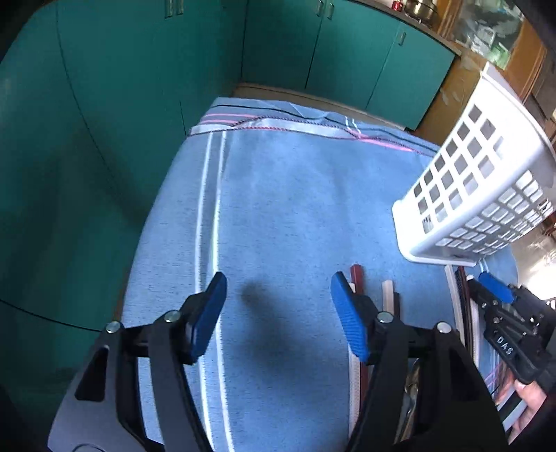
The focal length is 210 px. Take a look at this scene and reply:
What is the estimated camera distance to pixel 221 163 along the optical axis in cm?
18.0

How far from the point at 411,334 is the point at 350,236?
10.3 centimetres

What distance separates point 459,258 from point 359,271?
0.391 feet

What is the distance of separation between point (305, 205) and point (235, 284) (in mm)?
82

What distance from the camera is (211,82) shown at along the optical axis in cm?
76.9

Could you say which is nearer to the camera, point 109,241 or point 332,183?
point 332,183

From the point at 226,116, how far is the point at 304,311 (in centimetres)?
21.4

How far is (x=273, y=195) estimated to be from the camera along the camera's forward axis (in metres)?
0.172

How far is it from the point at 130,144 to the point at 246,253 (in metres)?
0.495

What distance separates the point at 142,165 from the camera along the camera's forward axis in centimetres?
50.3

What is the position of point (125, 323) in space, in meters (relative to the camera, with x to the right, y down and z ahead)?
(-0.106, 0.071, 0.106)

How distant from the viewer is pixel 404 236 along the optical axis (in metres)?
0.166

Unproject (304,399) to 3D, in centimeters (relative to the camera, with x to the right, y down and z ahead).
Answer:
(1.7, 11.4, 10.0)

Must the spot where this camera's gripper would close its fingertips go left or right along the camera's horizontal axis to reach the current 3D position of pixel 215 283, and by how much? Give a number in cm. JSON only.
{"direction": "left", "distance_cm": 3.2}

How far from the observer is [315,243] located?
6.16 inches

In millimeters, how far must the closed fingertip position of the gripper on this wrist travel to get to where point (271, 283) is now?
10

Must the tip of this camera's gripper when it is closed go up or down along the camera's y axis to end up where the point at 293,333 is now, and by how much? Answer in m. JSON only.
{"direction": "down", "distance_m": 0.037}

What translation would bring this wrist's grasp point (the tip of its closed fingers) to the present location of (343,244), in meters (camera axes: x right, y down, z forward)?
(0.050, -0.017, 0.029)

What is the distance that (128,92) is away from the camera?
0.333 meters

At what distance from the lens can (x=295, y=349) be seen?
0.118 m

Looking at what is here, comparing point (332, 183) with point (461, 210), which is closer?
point (461, 210)

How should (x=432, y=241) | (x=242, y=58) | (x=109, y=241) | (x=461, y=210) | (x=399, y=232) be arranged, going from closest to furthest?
(x=461, y=210), (x=432, y=241), (x=399, y=232), (x=109, y=241), (x=242, y=58)

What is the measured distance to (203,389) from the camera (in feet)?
0.309

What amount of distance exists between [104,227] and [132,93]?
1.078 ft

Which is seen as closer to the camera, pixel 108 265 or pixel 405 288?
pixel 405 288

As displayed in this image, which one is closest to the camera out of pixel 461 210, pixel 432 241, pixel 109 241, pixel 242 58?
pixel 461 210

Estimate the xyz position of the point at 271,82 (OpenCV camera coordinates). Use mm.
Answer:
(-43, -879, 1157)
